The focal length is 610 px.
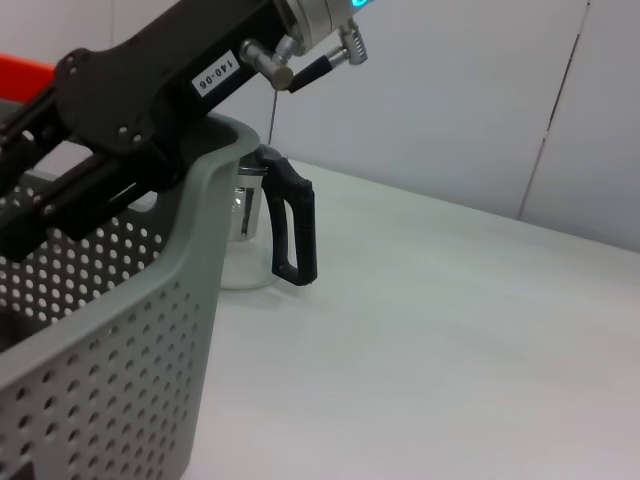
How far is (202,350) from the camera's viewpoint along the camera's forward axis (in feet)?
0.973

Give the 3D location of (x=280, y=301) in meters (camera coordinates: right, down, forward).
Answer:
(-0.029, 0.051, 0.528)

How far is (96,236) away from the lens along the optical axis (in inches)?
13.93

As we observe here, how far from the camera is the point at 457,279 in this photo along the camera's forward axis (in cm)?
63.0

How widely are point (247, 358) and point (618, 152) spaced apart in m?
0.592

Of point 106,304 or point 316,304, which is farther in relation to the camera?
point 316,304

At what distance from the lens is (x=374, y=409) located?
41.8cm

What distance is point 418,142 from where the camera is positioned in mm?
858

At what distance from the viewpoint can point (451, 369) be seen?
478mm

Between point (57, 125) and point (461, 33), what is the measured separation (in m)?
0.626

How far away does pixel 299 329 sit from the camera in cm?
49.2

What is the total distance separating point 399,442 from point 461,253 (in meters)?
0.345

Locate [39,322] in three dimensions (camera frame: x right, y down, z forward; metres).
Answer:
(-0.174, 0.050, 0.391)

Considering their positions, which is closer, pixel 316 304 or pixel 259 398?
pixel 259 398

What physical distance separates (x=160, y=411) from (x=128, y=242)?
11.4 cm

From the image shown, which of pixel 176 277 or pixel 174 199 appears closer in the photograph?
pixel 176 277

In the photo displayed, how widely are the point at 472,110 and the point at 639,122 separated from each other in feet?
0.666

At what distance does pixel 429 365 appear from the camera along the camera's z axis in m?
0.479

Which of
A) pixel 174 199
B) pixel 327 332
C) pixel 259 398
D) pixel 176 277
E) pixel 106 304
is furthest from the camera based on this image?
pixel 327 332

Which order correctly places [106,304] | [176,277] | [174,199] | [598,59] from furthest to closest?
1. [598,59]
2. [174,199]
3. [176,277]
4. [106,304]

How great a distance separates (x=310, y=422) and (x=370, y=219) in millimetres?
385

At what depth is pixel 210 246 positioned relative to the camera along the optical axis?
0.874 feet

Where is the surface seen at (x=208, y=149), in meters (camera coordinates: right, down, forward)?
(-0.053, -0.047, 0.305)
